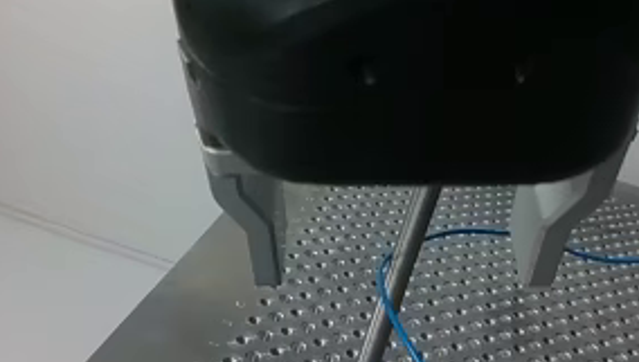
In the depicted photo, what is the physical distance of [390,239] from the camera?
51.7 centimetres

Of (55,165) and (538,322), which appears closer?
(538,322)

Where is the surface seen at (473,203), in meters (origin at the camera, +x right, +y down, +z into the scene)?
(0.139, 0.020, 0.611)

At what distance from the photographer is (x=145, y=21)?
1318mm

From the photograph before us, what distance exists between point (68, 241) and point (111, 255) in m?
0.101

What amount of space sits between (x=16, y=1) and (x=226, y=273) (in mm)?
1146

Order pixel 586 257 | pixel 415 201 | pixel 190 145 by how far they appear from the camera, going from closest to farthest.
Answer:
1. pixel 415 201
2. pixel 586 257
3. pixel 190 145

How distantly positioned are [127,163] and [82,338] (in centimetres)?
37.0

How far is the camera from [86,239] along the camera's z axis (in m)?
1.555

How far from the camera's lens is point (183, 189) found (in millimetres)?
1444

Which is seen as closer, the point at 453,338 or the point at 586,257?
the point at 453,338

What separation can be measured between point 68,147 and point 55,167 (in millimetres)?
65

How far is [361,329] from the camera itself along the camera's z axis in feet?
1.341

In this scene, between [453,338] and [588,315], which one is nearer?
[453,338]

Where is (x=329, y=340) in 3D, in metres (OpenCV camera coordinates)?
(0.006, 0.093, 0.391)

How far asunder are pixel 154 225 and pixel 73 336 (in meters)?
0.297

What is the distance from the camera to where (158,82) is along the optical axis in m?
1.360

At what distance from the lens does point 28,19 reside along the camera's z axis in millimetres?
1379

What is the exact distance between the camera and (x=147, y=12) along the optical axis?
1309mm

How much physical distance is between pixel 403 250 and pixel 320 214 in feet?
0.716

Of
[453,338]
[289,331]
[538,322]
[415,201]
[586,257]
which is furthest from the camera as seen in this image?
[586,257]

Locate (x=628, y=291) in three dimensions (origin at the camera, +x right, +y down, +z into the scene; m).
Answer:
(0.246, 0.087, 0.529)

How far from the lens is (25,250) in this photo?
150.0cm
